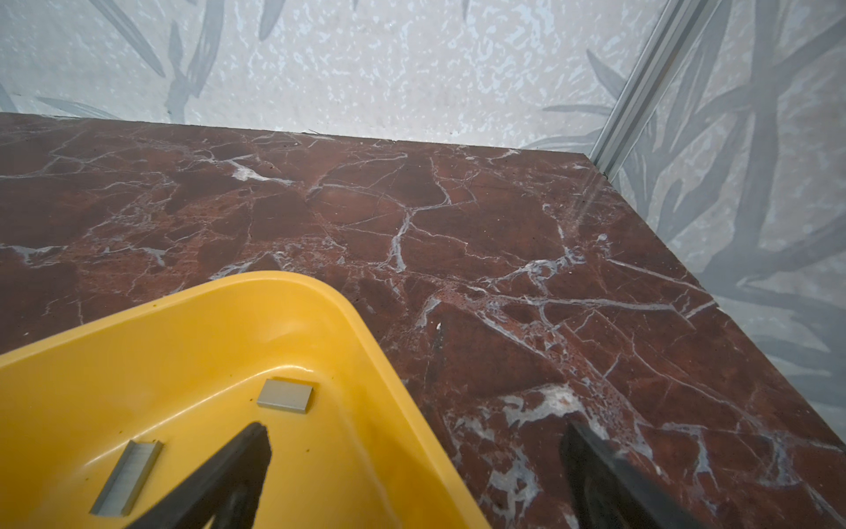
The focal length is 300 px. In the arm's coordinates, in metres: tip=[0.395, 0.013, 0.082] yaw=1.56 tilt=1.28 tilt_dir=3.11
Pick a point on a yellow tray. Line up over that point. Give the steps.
Yellow tray: pixel (160, 371)
Spot straight below the gripper: (403, 462)
Offset right in the picture ≈ -0.112 m
Offset up in the picture ≈ 0.036 m
Picture right, in the arm's axes = (cos(yaw), sin(yaw)) = (cos(1.56), sin(1.56)) = (0.011, 1.000)
Picture up, in the arm's axes = (-sin(yaw), cos(yaw)) = (-1.000, 0.011)
Move = offset right * picture right + offset up * picture up = -0.112 * (0.011, 1.000) + 0.036 * (-1.000, 0.011) = (-0.037, -0.112) m
Target = tip + move = (0.395, 0.013) + (-0.037, -0.112) = (0.358, -0.099) m
Length of the move = sqrt((-0.037)^2 + (-0.112)^2) = 0.118 m
Lined up before the move (within 0.02 m)? 0.118 >= 0.02, so no
